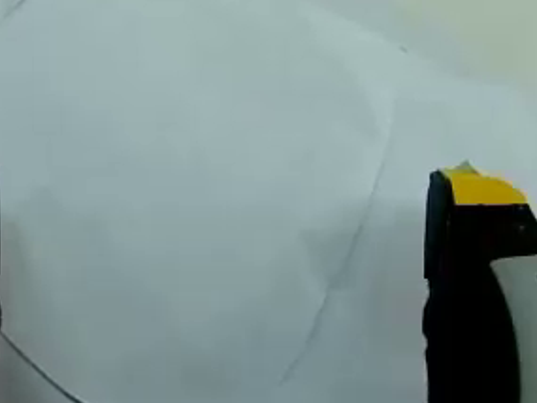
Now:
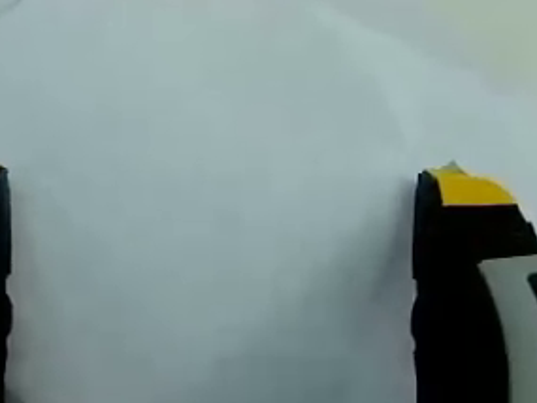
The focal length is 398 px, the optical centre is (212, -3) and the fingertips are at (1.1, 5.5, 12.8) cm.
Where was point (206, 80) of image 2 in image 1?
[200, 77]
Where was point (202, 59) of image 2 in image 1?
[196, 56]
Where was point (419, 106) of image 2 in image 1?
[404, 107]
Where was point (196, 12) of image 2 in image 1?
[191, 9]
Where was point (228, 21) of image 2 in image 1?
[221, 18]
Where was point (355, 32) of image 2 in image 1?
[343, 29]
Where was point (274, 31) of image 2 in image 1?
[264, 27]
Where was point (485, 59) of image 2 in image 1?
[470, 56]
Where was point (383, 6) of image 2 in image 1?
[372, 1]
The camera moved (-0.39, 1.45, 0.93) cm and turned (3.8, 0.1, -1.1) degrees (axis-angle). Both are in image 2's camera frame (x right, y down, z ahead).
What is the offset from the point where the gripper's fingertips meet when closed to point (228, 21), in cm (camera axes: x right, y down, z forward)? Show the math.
Same point in image 1: (221, 18)
Lens distortion: small
Corrected for the turn = (221, 18) rotated by (-3.8, -0.1, 1.1) degrees = (220, 45)
Shift in y = 45 - 21 = 24 px
Pixels from centre = 45 - (-3) = 48 px
Depth = (focal length * move down - pixels from centre * move ahead) / shift = (398 * 1.45 - 48 * 0.93) / 24 = (577.1 - 44.64) / 24 = 532.46 / 24 = 22.2 cm
Right of the camera = (x - centre x) * depth / focal length = (228 - 212) * 22.2 / 398 = 0.9 cm
Down from the camera = (y - centre y) * depth / focal length = (21 - (-3)) * 22.2 / 398 = 1.3 cm
From the fingertips = (right, down, depth) - fingertips = (0.9, 1.3, 22.2) - (1.1, 5.5, 12.8) = (-0.2, -4.2, 9.4) cm
Would the fingertips close on that exact spot? no
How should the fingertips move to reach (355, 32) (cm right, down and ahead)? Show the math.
Same point in image 1: (343, 29)
Lens distortion: small
Corrected for the turn = (343, 29) rotated by (-3.8, -0.1, 1.1) degrees = (342, 58)
Shift in y = 58 - 32 = 26 px
Pixels from centre = 58 - (-3) = 61 px
Depth = (focal length * move down - pixels from centre * move ahead) / shift = (398 * 1.45 - 61 * 0.93) / 26 = (577.1 - 56.73) / 26 = 520.37 / 26 = 20.0 cm
Right of the camera: about 7.6 cm
Down from the camera: about 1.9 cm
From the fingertips = (right, down, depth) - fingertips = (7.6, 1.9, 20.0) - (1.1, 5.5, 12.8) = (6.5, -3.6, 7.2) cm
Would the fingertips close on that exact spot? no
